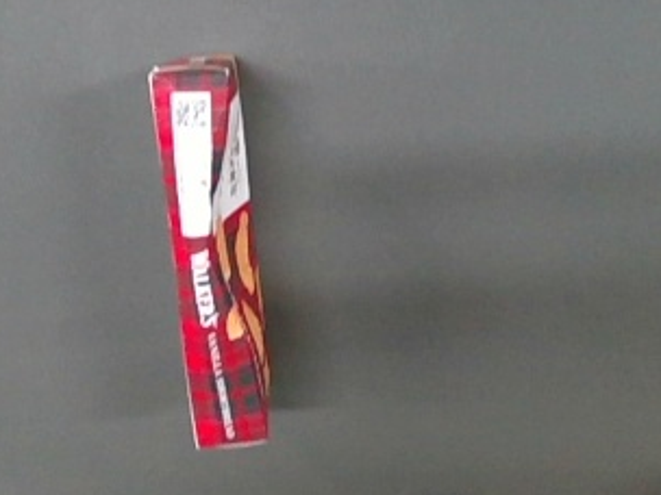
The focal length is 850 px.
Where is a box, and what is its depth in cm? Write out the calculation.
Pixel: (214, 259)
Edge pixels: (190, 58), (239, 444)
Span in pixels = sqrt((239 - 190)^2 + (444 - 58)^2) = 389 px
Physical span ≈ 20.9 cm
Distance = focal length * physical span / span in pixels = 850 * 20.9 / 389 = 45.7 cm
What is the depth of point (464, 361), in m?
0.56
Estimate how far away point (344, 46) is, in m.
0.51
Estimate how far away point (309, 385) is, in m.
0.57
